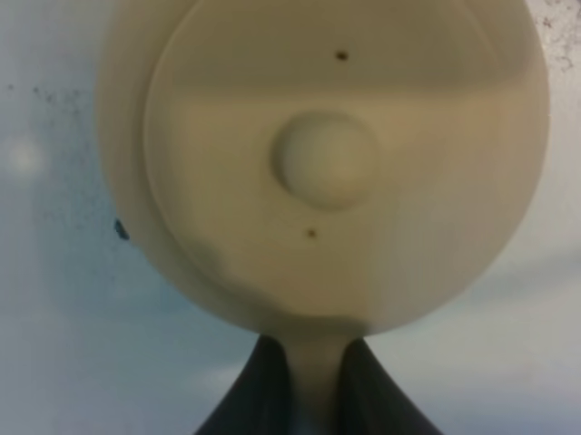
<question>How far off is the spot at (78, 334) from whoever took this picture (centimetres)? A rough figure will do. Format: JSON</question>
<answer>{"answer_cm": 14}</answer>
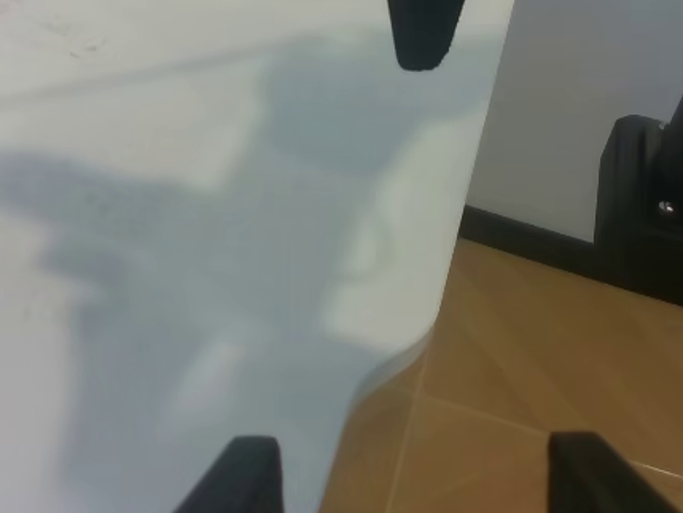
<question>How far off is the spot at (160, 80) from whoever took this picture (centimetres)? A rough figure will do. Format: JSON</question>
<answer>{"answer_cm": 38}</answer>
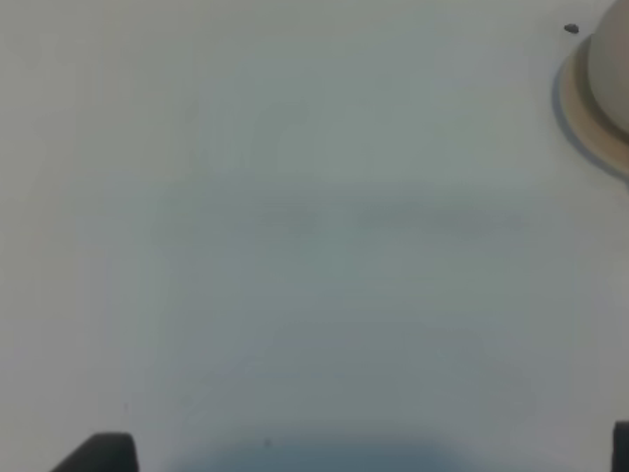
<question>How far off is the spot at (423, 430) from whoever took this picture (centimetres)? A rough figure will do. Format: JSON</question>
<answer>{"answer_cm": 34}</answer>
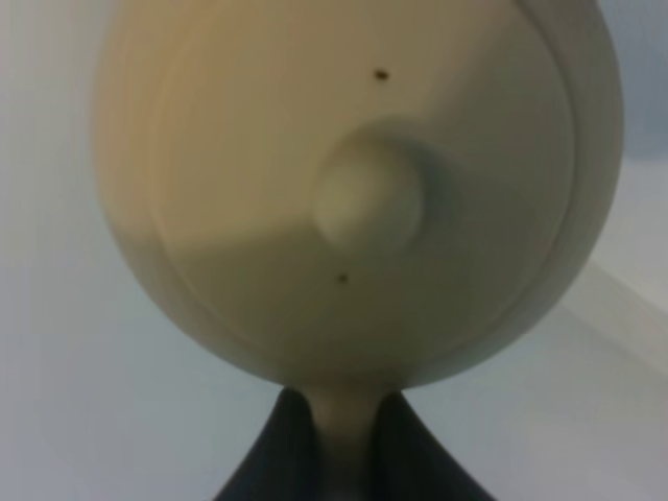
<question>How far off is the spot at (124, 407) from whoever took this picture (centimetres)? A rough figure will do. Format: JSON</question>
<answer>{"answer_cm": 19}</answer>
